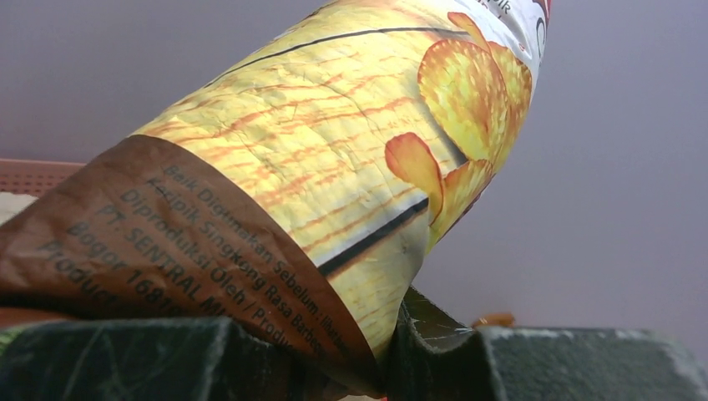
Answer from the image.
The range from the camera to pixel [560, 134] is 56.6 centimetres.
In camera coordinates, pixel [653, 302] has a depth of 49.9 centimetres.
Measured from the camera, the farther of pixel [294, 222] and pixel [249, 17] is pixel [249, 17].
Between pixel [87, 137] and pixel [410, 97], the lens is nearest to pixel [410, 97].
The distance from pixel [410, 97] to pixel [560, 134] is 57.3 centimetres.
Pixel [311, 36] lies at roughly 9.0 centimetres from the camera.
